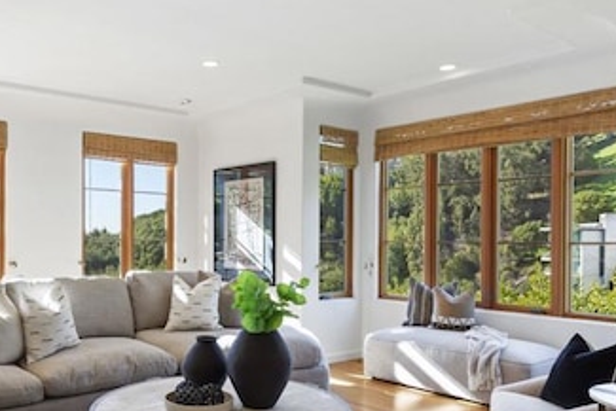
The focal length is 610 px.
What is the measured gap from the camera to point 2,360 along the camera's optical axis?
3.29 metres

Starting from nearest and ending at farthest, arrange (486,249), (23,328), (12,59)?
(23,328)
(12,59)
(486,249)

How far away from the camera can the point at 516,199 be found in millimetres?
5475

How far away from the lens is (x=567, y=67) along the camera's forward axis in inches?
199

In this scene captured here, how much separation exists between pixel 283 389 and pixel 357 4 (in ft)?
7.53

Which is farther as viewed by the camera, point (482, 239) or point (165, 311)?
point (482, 239)

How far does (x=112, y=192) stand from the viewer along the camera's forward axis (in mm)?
6244

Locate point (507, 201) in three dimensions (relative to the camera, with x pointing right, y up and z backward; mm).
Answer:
(1674, 9, -5537)

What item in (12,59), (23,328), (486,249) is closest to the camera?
(23,328)

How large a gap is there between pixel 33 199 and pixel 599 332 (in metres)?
4.94

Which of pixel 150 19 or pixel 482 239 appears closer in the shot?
pixel 150 19

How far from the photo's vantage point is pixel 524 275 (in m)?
5.37

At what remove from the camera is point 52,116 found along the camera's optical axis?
5.76 m

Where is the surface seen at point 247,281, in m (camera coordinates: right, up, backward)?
(-0.28, -0.35, -2.73)

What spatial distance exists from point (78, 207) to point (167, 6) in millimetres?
2884

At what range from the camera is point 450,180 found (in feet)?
19.3

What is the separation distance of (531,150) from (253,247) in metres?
2.64

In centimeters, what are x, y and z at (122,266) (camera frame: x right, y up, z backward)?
(-197, -64, -623)

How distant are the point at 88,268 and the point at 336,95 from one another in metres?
2.96

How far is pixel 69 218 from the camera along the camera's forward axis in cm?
578

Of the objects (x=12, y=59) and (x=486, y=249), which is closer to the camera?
(x=12, y=59)

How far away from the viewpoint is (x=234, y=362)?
2.68 meters

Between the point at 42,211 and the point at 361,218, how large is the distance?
316 centimetres
